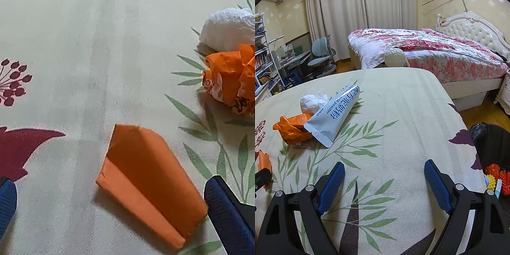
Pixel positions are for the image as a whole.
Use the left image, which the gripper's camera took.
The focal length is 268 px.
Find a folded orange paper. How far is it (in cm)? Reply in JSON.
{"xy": [147, 186], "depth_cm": 11.4}
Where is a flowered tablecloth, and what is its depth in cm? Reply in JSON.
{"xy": [67, 25], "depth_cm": 20.3}
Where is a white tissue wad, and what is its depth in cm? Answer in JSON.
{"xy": [236, 30], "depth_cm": 16.1}
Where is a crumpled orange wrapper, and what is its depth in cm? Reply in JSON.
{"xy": [245, 79], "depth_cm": 12.8}
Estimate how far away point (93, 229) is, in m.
0.113
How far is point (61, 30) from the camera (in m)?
0.199
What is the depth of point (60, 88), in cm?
16.3
